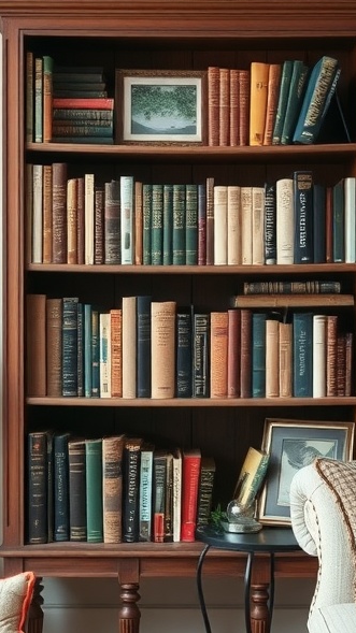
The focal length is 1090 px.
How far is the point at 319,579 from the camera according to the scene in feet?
8.02

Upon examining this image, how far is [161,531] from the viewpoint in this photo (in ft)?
10.6

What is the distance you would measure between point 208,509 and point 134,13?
149 centimetres

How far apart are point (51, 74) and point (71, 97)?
99 millimetres

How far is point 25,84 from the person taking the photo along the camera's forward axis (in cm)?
319

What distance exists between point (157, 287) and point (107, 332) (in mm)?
368

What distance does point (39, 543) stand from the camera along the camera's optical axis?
10.5 ft

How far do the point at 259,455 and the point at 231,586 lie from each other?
53cm

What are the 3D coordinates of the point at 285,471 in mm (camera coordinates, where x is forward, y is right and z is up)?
(3287, 326, -469)

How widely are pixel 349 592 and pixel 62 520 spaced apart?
111 cm

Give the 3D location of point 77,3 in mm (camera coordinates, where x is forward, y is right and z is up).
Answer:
(3135, -289, 904)

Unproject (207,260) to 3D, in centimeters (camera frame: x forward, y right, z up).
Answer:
(325, 9, 17)

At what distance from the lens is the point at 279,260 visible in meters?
3.23

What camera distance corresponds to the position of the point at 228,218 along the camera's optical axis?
3237 millimetres

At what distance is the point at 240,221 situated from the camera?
3.25m

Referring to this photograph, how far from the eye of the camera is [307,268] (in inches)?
126

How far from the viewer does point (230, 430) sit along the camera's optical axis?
3551 mm

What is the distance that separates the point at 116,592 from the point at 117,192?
132 cm
